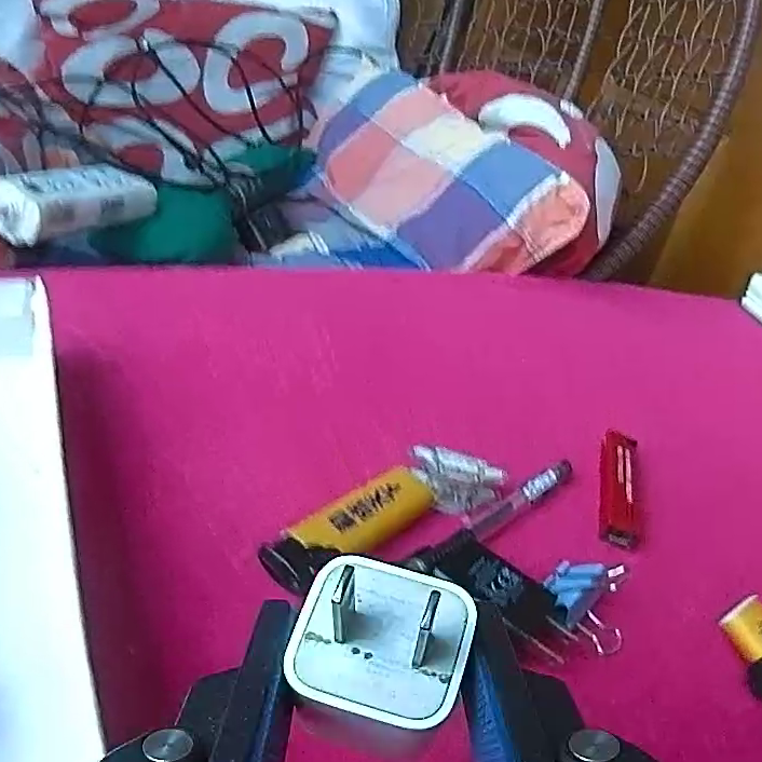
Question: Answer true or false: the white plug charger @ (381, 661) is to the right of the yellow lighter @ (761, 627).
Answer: false

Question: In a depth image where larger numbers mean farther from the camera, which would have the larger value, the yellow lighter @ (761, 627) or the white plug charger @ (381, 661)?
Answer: the yellow lighter

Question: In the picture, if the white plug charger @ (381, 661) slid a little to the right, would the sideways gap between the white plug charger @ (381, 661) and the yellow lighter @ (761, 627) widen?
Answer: no

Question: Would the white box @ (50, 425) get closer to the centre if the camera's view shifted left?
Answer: yes

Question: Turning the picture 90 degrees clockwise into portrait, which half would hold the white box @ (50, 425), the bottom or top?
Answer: top

